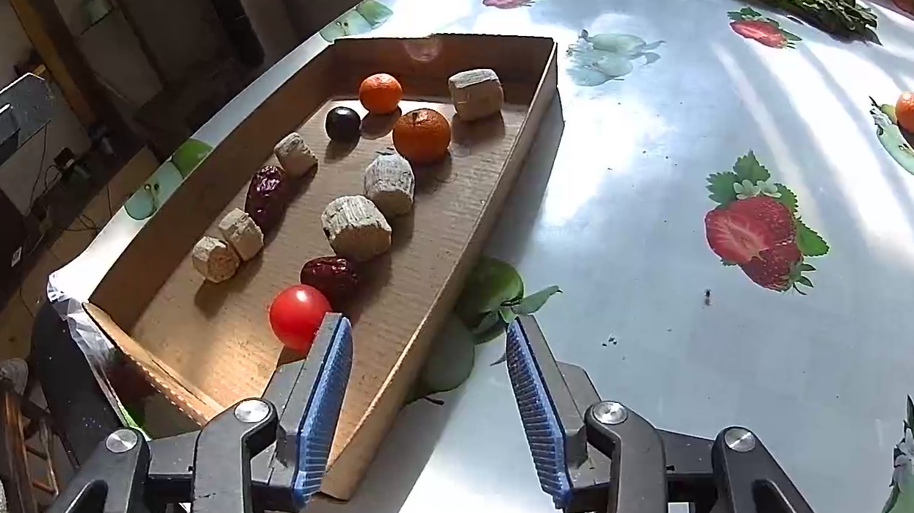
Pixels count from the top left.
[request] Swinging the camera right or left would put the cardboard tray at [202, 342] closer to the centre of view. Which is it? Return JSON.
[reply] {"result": "left"}
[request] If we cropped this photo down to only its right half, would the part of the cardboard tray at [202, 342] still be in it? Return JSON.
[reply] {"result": "no"}
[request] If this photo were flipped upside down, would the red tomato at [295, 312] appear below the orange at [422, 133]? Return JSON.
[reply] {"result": "no"}
